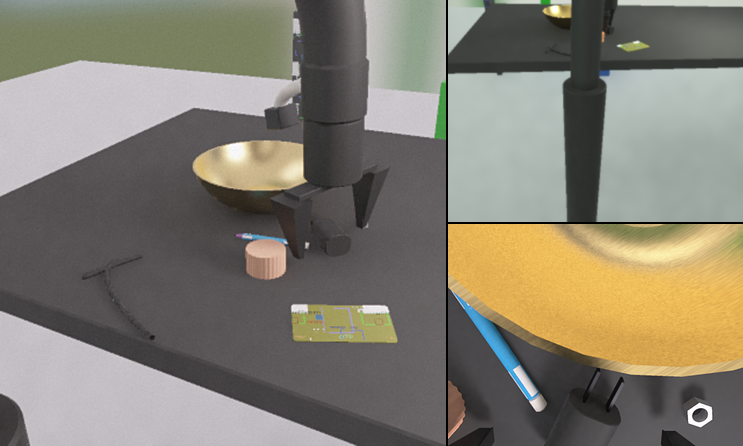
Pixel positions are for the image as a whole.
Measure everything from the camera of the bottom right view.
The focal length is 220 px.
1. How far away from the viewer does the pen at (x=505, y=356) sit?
11.0 cm
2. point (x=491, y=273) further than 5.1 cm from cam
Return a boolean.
True
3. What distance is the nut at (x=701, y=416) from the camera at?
12.5 cm
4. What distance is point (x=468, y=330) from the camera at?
11.4 cm
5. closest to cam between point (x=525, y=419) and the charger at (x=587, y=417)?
The charger at (x=587, y=417)
